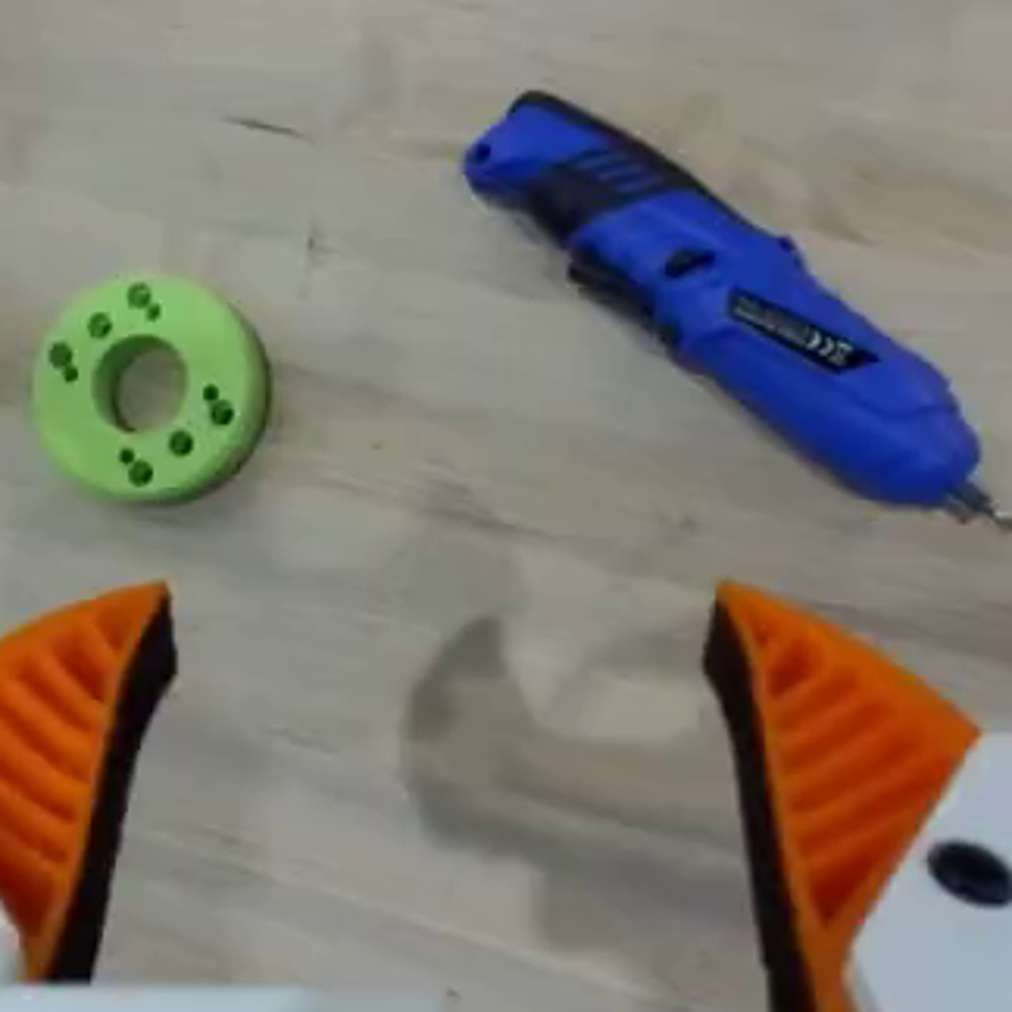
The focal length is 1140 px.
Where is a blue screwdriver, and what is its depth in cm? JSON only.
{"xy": [679, 263], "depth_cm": 38.1}
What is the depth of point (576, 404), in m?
0.417
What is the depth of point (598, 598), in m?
0.411
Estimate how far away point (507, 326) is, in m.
0.424
